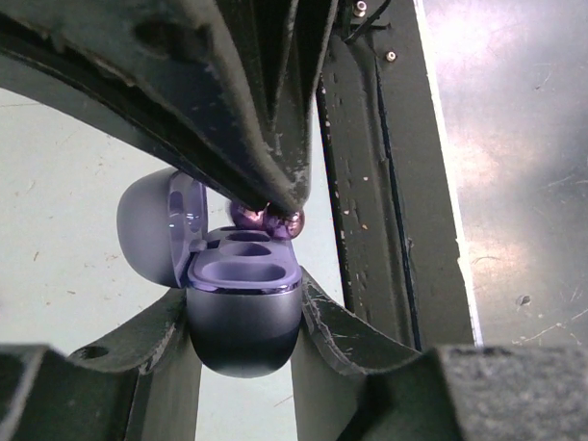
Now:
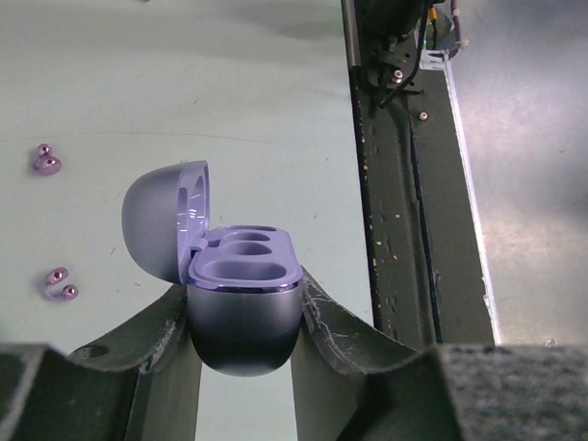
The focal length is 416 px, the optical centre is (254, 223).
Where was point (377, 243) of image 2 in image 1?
[345, 212]
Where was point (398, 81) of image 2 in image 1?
[362, 14]
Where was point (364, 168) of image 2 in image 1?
[326, 124]
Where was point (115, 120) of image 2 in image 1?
hidden
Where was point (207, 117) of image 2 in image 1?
hidden
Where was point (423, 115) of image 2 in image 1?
[391, 55]
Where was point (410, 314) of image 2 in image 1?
[382, 288]
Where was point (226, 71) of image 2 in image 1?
hidden
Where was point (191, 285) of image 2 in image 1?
on the gripper
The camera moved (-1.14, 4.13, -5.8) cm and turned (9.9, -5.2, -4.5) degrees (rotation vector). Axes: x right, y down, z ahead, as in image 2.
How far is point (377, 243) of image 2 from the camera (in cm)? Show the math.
Same point in image 1: (345, 212)
Lens distortion: small
Without the rotation = (345, 212) rotated by (-9.9, 5.2, 4.5) degrees = (385, 294)
Shift in y = 294 − 243 = 51 px
Pixels from centre = 294 − 223 = 71 px
Depth = (focal length × move down − pixels from centre × move ahead) / shift = (416 × 4.13 − 71 × (-5.8)) / 51 = (1718.08 − (-411.8)) / 51 = 2129.88 / 51 = 41.8 cm
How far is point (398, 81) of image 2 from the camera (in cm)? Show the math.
Same point in image 1: (362, 14)
Lens distortion: small
Without the rotation = (362, 14) rotated by (-9.9, 5.2, 4.5) degrees = (408, 103)
Shift in y = 103 − 81 = 22 px
Pixels from centre = 103 − 223 = -120 px
Depth = (focal length × move down − pixels from centre × move ahead) / shift = (416 × 4.13 − (-120) × (-5.8)) / 22 = (1718.08 − 696) / 22 = 1022.08 / 22 = 46.5 cm
